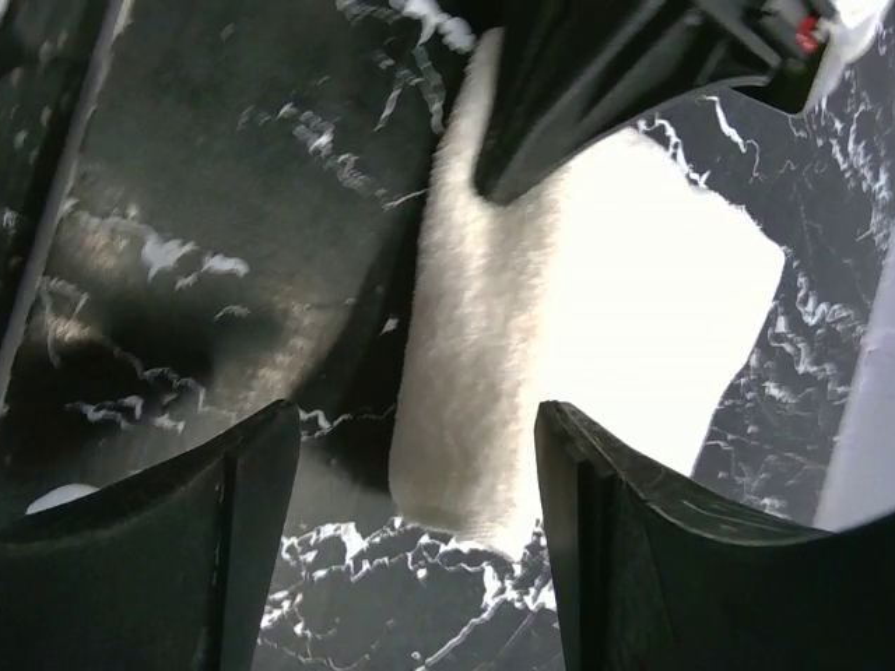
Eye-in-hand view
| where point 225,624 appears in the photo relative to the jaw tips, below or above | Below |
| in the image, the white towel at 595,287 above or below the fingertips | Above |
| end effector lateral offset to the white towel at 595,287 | Right: 6.6 centimeters |
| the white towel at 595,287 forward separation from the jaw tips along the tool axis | 8.2 centimeters |
